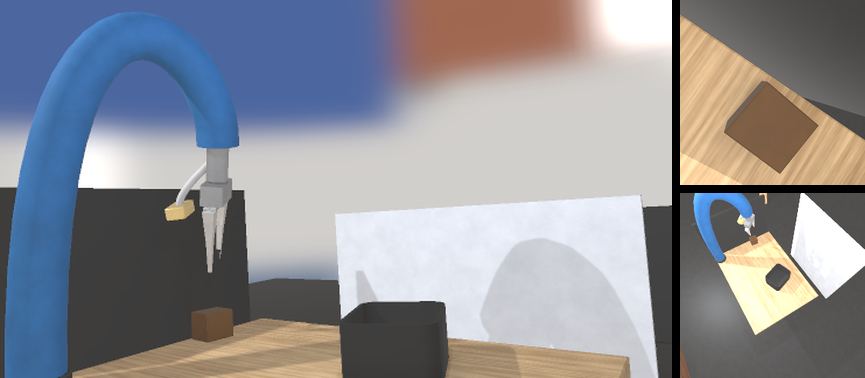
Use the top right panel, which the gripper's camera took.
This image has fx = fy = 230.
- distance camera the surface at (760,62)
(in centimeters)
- Somewhere near 66.9cm.
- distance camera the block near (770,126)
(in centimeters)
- Somewhere near 19.1cm.
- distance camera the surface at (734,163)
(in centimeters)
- Somewhere near 24.2cm.
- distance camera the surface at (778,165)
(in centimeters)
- Somewhere near 19.4cm.
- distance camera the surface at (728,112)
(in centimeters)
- Somewhere near 23.8cm.
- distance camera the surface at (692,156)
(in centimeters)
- Somewhere near 23.6cm.
